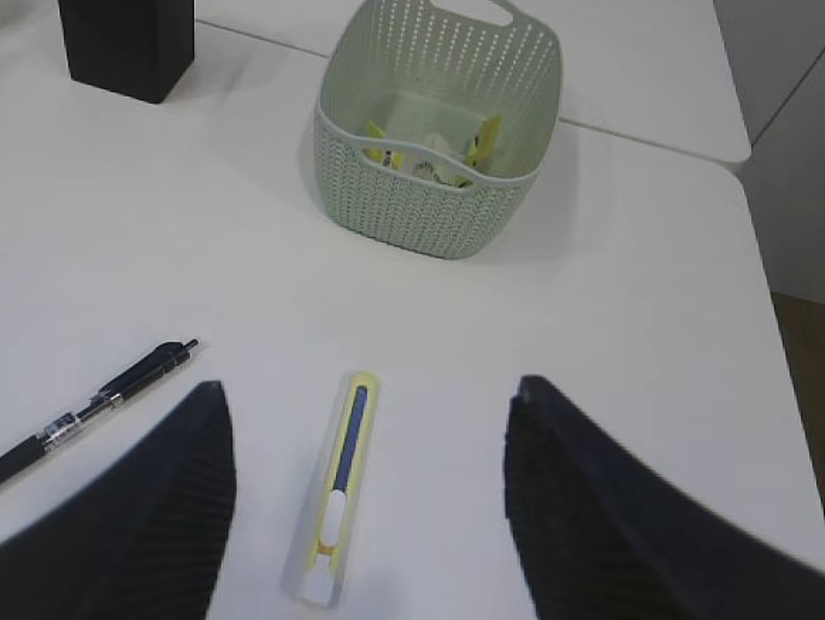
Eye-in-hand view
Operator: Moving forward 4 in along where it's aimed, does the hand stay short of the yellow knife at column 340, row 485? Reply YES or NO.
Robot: YES
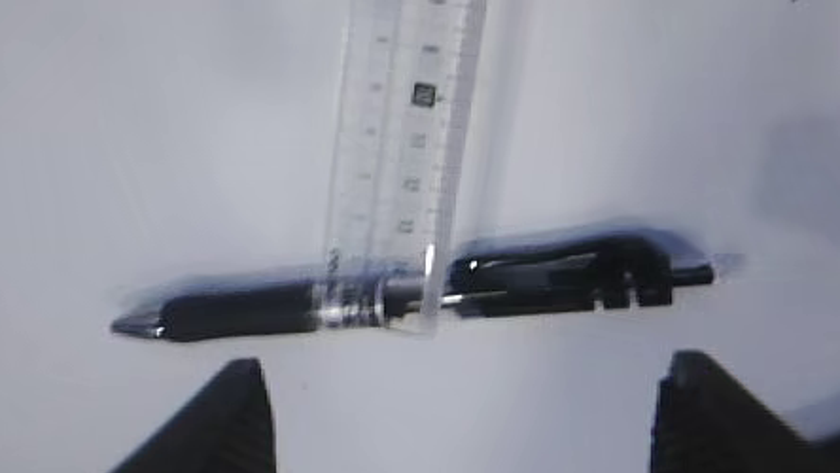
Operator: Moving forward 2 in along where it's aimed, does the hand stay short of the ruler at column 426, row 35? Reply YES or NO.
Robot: YES
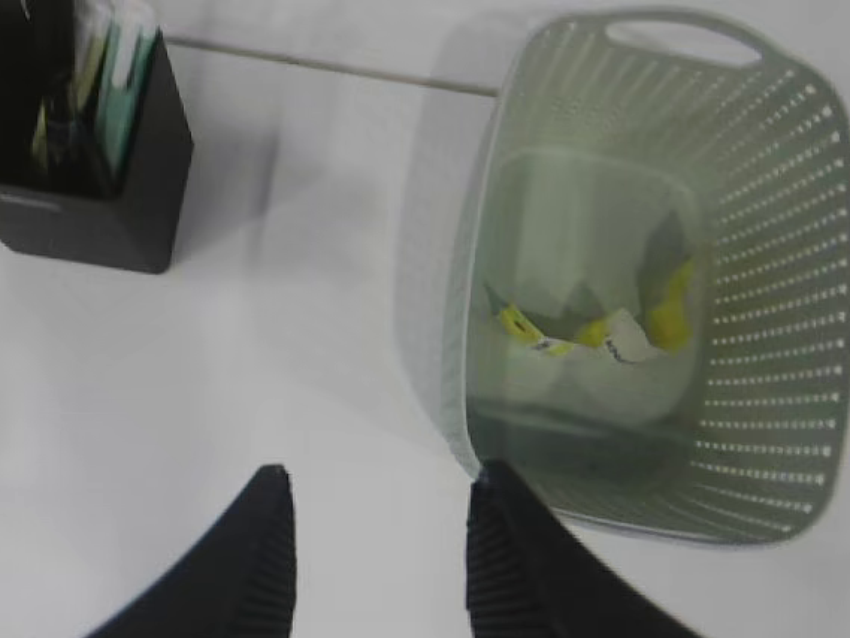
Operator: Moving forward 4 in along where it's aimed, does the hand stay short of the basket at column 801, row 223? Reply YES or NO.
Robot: YES
